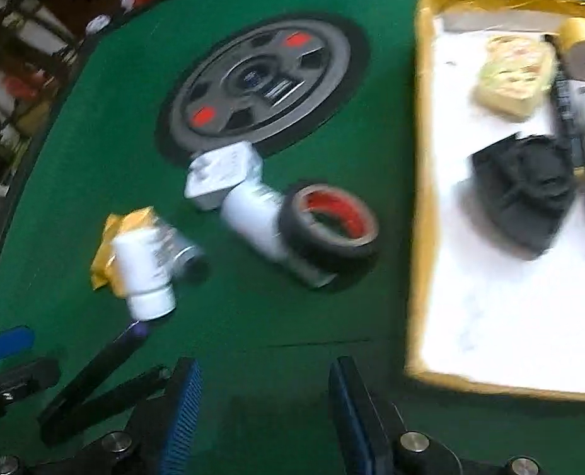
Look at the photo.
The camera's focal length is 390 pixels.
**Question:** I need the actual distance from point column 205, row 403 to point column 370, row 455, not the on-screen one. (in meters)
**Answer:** approx. 0.170 m

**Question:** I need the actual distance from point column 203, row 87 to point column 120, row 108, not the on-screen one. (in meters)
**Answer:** approx. 0.143 m

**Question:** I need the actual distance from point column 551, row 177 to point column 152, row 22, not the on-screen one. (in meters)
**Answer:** approx. 0.642 m

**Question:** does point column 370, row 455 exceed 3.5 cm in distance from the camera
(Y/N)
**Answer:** Y

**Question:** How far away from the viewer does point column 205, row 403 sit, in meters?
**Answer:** approx. 0.217 m

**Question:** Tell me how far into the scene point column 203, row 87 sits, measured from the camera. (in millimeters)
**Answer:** approx. 380 mm

